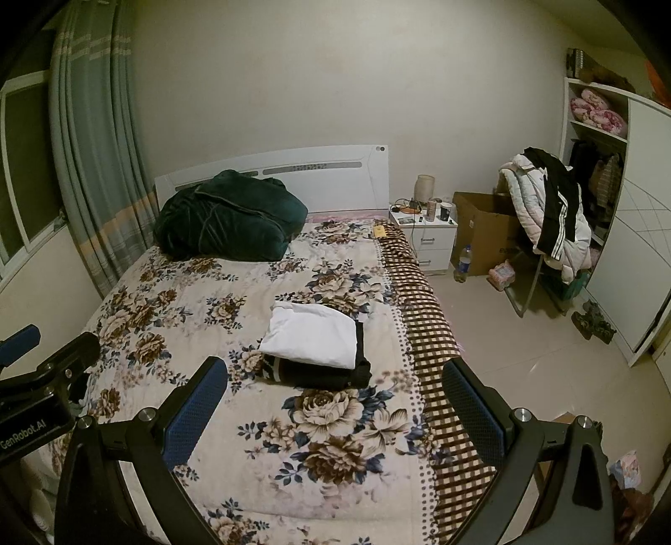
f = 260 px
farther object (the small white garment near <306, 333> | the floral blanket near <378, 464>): small white garment
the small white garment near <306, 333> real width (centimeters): 27
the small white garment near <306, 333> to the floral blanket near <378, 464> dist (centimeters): 44
